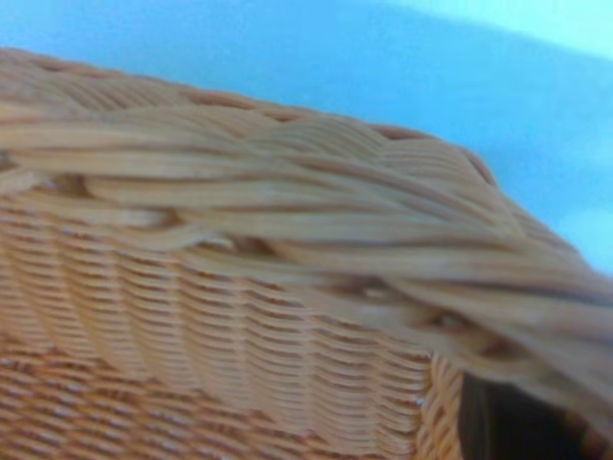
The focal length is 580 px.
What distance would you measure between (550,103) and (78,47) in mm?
223

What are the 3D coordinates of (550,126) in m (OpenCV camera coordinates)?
(0.085, -0.037, 0.202)

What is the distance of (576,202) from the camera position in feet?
0.67

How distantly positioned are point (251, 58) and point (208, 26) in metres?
0.03

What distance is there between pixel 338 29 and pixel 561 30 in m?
0.08

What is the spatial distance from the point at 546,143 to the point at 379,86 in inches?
2.53

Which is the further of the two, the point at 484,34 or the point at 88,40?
the point at 88,40

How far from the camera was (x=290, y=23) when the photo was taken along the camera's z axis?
0.775ft

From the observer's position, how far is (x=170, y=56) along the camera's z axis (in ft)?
0.89

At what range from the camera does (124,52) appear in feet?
0.92

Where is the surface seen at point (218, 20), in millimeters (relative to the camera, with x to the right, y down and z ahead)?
(-35, -92, 252)

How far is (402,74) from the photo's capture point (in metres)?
0.22

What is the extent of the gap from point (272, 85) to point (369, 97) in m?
0.04

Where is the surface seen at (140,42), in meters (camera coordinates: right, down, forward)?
(-0.076, -0.090, 0.276)

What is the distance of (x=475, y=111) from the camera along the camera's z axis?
8.33 inches

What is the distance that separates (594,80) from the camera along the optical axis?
7.57 inches

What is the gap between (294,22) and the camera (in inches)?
9.27

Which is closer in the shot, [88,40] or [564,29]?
[564,29]

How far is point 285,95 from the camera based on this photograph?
247 mm

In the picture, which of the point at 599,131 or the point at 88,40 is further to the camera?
the point at 88,40

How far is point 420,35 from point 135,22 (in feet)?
0.45
